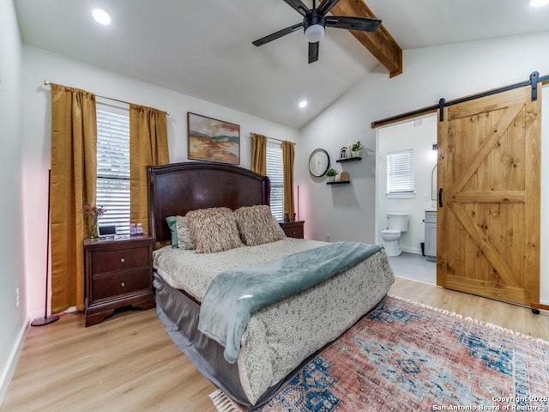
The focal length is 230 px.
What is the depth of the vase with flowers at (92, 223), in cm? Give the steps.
Endpoints: (94, 205), (87, 237)
Physical size ≈ 34.7 cm
Apparent size = sqrt((94 - 87)^2 + (237 - 205)^2) = 33 px
Distance from the camera = focal length * physical size / apparent size = 230 * 34.7 / 33 = 241.8 cm
